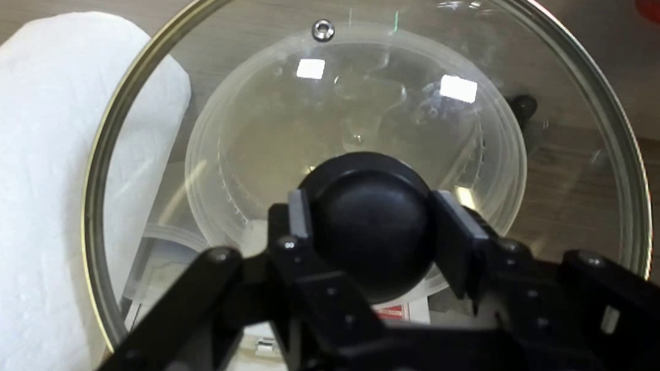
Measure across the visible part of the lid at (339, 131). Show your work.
True size ≈ 24.3 cm
Opposite edges: (89, 166), (614, 94)
Size in pixels = √((614 − 89)² + (166 − 94)²) = 530 px
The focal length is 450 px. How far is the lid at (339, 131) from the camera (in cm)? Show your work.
Distance = focal length × true size / size in pixels = 450 × 24.3 / 530 = 20.6 cm
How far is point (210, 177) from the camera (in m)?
0.25
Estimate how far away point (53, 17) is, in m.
0.35
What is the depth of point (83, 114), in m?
0.27
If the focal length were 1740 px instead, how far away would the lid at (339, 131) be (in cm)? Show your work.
Distance = focal length × true size / size in pixels = 1740 × 24.3 / 530 = 79.8 cm
